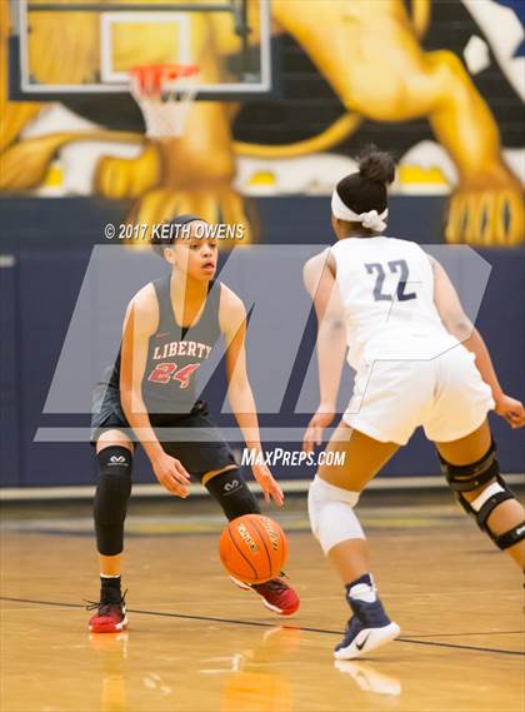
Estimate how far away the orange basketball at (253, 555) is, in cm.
1149.5
